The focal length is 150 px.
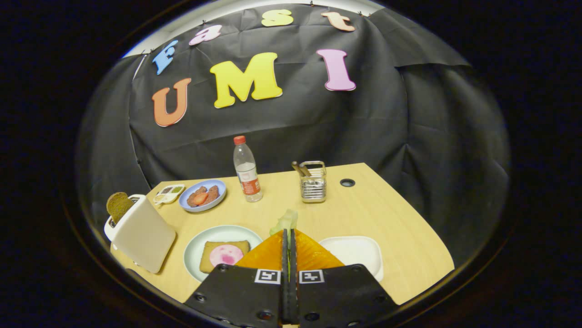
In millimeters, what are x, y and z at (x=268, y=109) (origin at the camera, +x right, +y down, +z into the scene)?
(-132, -326, 661)

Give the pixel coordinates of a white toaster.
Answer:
(141, 235)

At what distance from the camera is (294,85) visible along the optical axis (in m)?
0.619

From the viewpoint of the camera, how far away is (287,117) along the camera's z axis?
0.685 m

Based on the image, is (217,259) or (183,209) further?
(183,209)

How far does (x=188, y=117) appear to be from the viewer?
60.6 centimetres

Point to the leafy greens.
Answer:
[285,220]

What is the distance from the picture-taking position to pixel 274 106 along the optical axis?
25.92 inches

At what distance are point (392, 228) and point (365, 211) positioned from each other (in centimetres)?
10.2

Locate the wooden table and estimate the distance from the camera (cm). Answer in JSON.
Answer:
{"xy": [386, 213], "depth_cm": 32.9}

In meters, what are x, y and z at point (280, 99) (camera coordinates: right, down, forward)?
(-0.071, -0.380, 0.646)

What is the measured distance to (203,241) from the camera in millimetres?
262

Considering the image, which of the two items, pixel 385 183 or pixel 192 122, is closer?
pixel 385 183

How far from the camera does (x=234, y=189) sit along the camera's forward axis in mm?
546

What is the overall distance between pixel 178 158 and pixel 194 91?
45.8 cm

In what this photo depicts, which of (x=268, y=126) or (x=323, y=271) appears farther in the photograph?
(x=268, y=126)

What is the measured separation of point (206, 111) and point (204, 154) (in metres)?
0.271

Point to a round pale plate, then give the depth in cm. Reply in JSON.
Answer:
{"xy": [193, 255], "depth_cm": 20.9}

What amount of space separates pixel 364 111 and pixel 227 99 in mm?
732

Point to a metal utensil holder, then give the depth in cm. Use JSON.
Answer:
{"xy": [313, 182], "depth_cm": 43.6}

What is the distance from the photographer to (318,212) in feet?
1.262

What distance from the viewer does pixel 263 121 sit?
2.240 ft

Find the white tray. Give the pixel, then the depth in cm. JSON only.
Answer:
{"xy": [357, 251], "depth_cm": 22.7}
